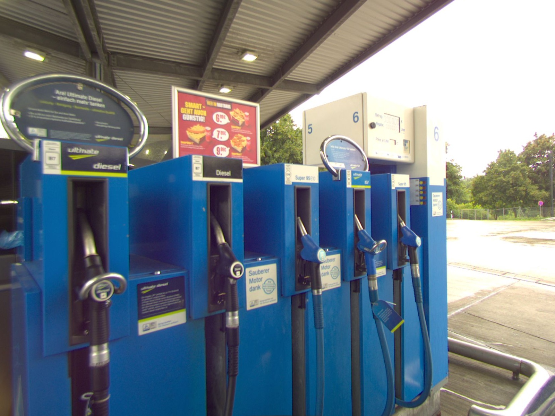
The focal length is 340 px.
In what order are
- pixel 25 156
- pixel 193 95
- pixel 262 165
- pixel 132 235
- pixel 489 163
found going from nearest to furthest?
pixel 193 95 < pixel 262 165 < pixel 25 156 < pixel 132 235 < pixel 489 163

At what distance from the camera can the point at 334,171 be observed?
1.67m

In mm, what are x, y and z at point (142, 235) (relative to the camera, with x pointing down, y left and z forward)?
(176, 906, 2335)

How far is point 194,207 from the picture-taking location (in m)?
1.90

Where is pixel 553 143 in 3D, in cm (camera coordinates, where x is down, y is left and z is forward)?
(-882, -3884, 4735)

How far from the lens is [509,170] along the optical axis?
4912 cm

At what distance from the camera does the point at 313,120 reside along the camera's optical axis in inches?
86.6

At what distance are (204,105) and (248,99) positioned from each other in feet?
1.09

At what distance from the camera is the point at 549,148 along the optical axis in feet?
159

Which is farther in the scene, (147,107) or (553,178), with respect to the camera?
(553,178)

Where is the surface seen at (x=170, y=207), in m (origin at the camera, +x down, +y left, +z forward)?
(0.00, 0.66, 2.16)

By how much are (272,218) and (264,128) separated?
641 millimetres

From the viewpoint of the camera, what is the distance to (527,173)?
47584mm

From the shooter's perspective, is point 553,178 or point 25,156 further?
point 553,178

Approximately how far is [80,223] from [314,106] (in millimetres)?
1485

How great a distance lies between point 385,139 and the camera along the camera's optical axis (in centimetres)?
173

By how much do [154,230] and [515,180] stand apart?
5649 cm

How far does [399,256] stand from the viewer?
10.2 m

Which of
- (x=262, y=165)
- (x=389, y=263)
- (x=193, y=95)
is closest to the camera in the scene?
(x=193, y=95)

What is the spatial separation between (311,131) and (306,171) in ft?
2.48

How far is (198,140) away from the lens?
1.38m

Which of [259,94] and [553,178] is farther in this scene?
[553,178]

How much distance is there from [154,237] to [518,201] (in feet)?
188
